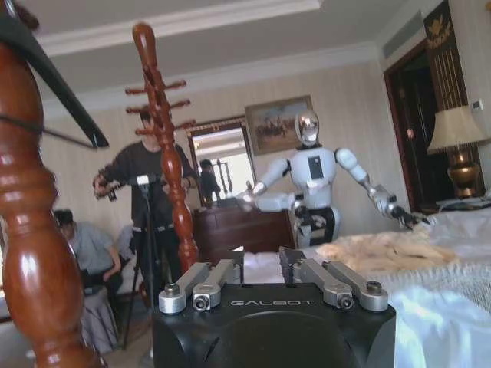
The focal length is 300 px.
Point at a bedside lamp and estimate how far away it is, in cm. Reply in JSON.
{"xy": [457, 133], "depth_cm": 232.6}
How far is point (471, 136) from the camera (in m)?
2.29
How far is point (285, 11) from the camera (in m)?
2.71
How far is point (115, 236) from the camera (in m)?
3.62
